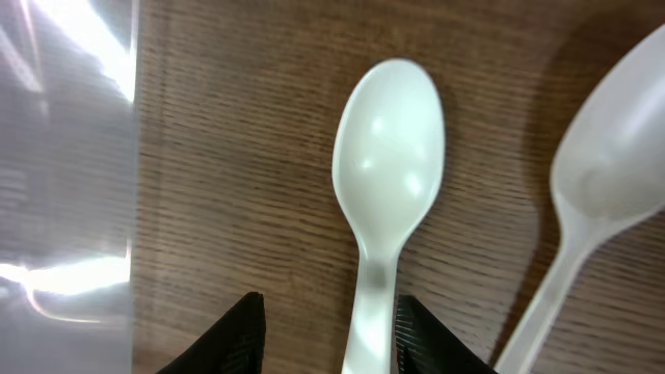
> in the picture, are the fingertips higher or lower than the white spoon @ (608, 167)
lower
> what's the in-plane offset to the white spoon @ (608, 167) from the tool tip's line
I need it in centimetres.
7.8 cm right, 3.7 cm up
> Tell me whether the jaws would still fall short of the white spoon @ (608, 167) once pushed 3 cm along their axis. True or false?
false
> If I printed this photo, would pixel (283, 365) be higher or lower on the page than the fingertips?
lower
